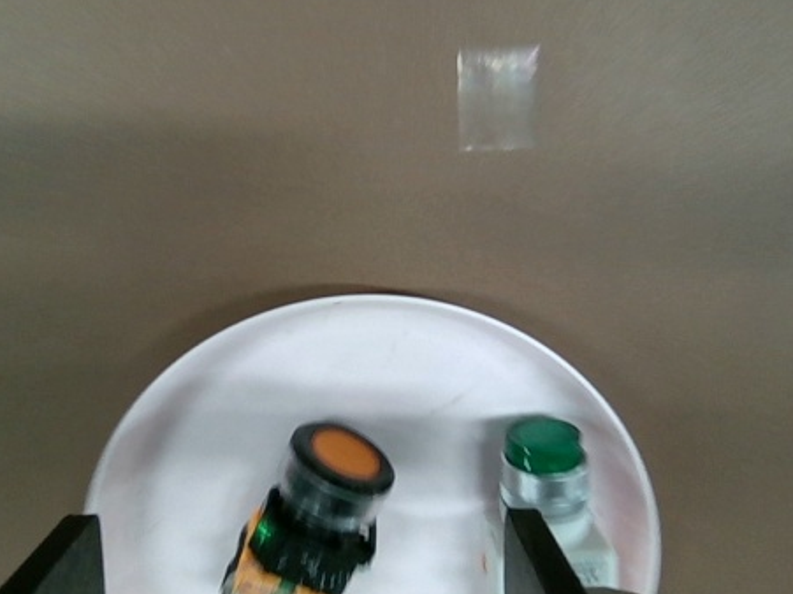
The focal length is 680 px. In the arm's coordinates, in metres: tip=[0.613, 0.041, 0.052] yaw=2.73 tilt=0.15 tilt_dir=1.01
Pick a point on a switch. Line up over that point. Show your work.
Switch: at (319, 517)
Where the gripper would land: (316, 458)
Offset right in the image: about 0.001 m
Offset up in the image: about -0.017 m
Image right, in the arm's axes = (cos(yaw), sin(yaw)) = (cos(2.73), sin(2.73)) = (-0.916, 0.400)
Image up, in the arm's axes = (-sin(yaw), cos(yaw)) = (-0.400, -0.916)
Move = offset right * image right + offset up * image up = 0.001 * (-0.916, 0.400) + (-0.017) * (-0.400, -0.916) = (0.006, 0.016) m
Goal = tip + move = (0.613, 0.041) + (0.006, 0.016) = (0.619, 0.057) m
Distance to move = sqrt(0.006^2 + 0.016^2) = 0.017 m
Lined up before the move (within 0.02 m)? 0.017 < 0.02, so yes
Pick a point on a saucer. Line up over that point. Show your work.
Saucer: at (363, 366)
Where the gripper would land: (316, 458)
Offset right in the image: about 0.014 m
Offset up in the image: about 0.019 m
Image right, in the arm's axes = (cos(yaw), sin(yaw)) = (cos(2.73), sin(2.73)) = (-0.916, 0.400)
Image up, in the arm's axes = (-sin(yaw), cos(yaw)) = (-0.400, -0.916)
Move = offset right * image right + offset up * image up = 0.014 * (-0.916, 0.400) + 0.019 * (-0.400, -0.916) = (-0.020, -0.012) m
Goal = tip + move = (0.613, 0.041) + (-0.020, -0.012) = (0.593, 0.029) m
Distance to move = sqrt((-0.020)^2 + (-0.012)^2) = 0.023 m
Lined up before the move (within 0.02 m)? 0.023 >= 0.02, so no
